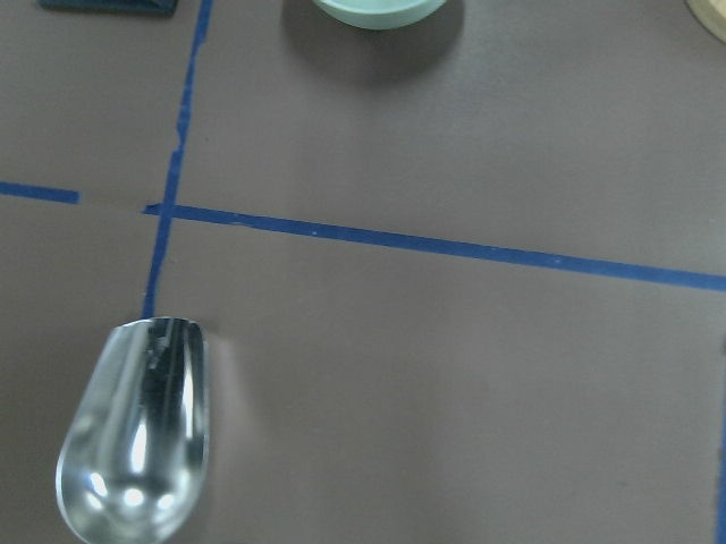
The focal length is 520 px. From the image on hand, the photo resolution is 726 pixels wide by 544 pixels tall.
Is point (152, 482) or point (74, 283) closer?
point (152, 482)

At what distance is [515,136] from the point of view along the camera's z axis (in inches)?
14.58

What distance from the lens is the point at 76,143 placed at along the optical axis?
1.329ft

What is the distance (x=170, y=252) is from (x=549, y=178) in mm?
278

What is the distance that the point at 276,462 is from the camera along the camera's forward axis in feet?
1.198

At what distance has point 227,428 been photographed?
0.371 m

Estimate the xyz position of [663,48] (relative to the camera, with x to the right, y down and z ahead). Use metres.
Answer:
(0.209, -0.156, 0.366)

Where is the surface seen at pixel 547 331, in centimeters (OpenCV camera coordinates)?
(12.4, 4.1, 35.5)

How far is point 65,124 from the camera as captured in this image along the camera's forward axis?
0.407m

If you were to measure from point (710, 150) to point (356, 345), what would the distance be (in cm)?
27.6

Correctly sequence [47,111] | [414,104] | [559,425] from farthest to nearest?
1. [47,111]
2. [414,104]
3. [559,425]

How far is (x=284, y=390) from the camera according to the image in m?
0.369

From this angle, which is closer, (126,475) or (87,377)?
(126,475)

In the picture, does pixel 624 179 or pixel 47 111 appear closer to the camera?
pixel 624 179

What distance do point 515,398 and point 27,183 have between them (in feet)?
1.305

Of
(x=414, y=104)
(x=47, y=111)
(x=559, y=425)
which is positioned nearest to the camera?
(x=559, y=425)

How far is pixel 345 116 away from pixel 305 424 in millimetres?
223

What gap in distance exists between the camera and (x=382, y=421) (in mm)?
361

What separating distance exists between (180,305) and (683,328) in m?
0.347

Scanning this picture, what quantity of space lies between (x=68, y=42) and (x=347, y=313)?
310 millimetres

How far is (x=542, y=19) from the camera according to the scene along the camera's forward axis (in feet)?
1.237

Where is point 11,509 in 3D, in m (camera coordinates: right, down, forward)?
(-0.258, 0.176, 0.382)

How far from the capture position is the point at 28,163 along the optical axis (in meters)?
0.408
